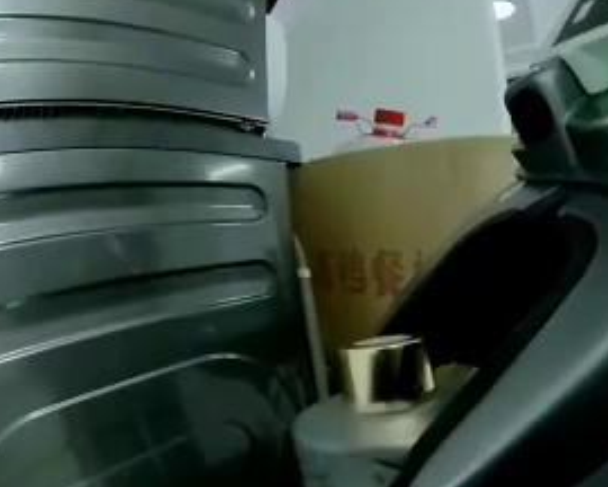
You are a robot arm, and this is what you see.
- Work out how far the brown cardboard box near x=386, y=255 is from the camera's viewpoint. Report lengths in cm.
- ~60.6 cm
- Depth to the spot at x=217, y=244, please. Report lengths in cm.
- ~40.8 cm
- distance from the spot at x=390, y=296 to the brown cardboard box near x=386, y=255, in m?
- ~0.074 m
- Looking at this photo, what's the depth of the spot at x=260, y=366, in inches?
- ~16.4 in
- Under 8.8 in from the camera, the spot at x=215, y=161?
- no
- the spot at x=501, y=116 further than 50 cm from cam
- yes
